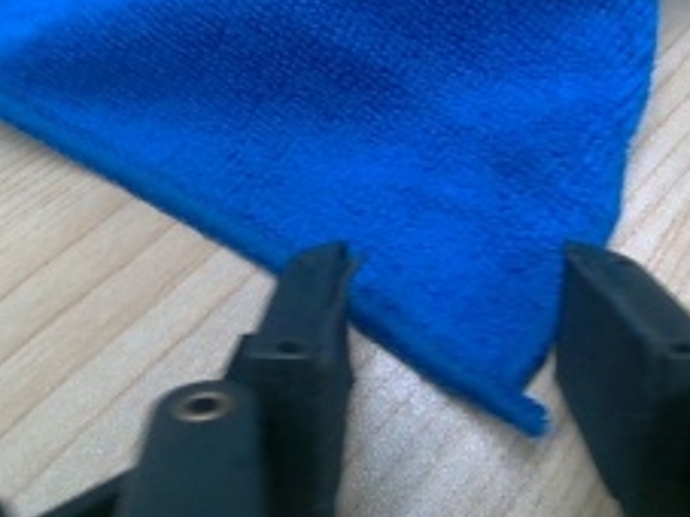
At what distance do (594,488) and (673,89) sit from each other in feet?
0.28

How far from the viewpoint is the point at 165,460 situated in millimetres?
62

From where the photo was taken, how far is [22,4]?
6.10 inches

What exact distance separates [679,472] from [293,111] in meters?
0.10

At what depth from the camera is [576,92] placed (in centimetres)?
11.7

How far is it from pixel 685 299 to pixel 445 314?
0.151 feet

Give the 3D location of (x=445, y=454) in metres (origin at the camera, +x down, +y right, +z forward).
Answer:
(0.031, 0.016, 0.104)

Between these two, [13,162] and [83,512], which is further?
[13,162]

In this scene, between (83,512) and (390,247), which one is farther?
(390,247)

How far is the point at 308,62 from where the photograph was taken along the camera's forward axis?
0.13m

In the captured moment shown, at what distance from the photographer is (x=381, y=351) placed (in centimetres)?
11.3

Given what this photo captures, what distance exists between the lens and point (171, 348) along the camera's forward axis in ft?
0.38

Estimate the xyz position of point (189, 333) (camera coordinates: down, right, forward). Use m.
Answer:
(0.013, -0.027, 0.117)

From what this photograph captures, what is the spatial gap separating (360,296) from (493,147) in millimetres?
37

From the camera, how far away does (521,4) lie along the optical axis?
0.12 meters

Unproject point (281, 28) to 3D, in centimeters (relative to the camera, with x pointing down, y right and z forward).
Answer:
(-4.6, -1.3, 13.4)

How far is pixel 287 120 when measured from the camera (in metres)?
0.14

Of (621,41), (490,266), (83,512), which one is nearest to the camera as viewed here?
(83,512)

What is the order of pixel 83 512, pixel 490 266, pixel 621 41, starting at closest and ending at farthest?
pixel 83 512 → pixel 490 266 → pixel 621 41

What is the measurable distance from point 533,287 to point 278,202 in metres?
0.05

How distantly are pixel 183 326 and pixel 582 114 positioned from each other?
7.9cm

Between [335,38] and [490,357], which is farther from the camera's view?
[335,38]

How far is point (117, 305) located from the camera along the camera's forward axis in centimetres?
12.0
